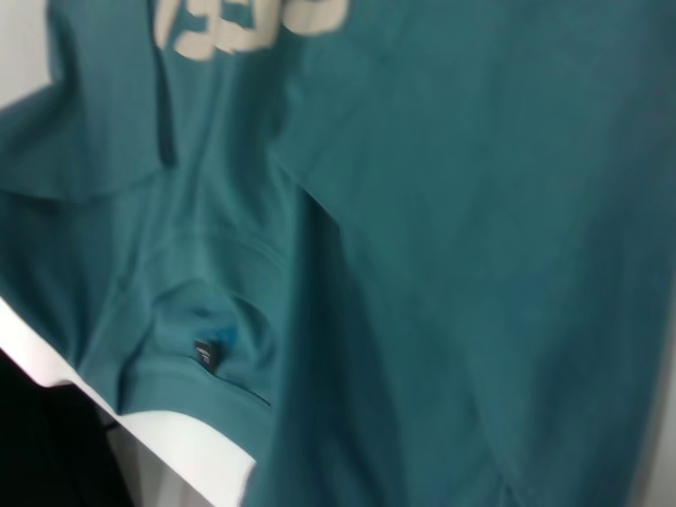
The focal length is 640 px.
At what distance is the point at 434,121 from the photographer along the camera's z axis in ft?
0.75

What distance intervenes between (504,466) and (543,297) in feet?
0.20

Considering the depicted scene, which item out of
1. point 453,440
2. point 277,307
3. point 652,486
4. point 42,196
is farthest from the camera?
point 42,196

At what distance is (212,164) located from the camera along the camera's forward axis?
11.94 inches

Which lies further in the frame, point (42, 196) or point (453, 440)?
point (42, 196)

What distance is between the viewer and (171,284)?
1.165 feet

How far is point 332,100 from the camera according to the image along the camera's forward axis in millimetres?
263

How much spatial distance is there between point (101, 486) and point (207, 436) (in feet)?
1.61

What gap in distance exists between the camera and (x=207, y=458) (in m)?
0.34

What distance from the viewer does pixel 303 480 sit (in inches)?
9.73

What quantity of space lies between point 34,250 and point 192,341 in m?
0.16

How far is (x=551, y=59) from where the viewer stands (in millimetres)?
194

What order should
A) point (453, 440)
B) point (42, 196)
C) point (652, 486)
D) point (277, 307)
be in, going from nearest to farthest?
1. point (652, 486)
2. point (453, 440)
3. point (277, 307)
4. point (42, 196)

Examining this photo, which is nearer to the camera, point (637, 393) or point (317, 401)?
point (637, 393)

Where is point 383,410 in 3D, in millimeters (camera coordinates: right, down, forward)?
(16, 60, 250)

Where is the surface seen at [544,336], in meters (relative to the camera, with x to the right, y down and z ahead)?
(0.062, 0.025, 0.200)

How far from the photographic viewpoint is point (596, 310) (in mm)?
189

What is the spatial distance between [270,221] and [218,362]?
0.273 ft

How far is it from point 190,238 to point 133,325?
0.261 feet

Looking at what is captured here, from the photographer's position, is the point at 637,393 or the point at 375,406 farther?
the point at 375,406

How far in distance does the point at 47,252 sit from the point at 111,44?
14.1 centimetres

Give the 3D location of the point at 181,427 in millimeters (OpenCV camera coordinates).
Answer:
(-91, 95, 358)

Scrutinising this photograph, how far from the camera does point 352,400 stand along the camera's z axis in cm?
25.7
